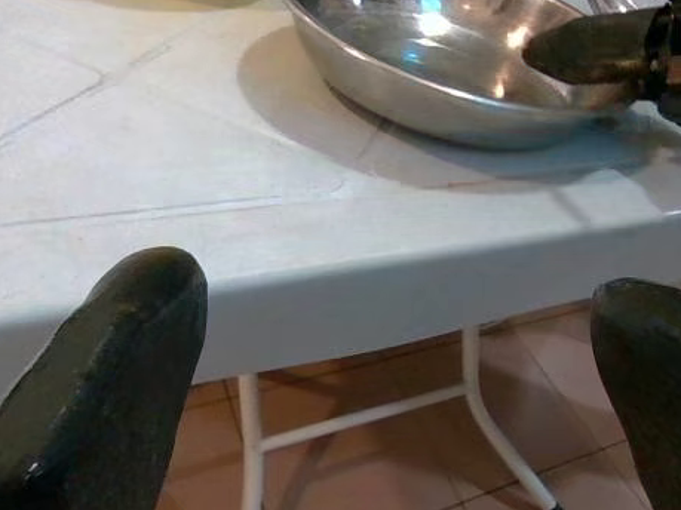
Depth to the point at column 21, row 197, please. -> 0.187 m
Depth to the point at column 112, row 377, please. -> 0.066 m
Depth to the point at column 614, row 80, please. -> 0.261 m
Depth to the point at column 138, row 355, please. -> 0.073 m
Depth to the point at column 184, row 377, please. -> 0.094 m
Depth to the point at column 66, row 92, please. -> 0.236 m
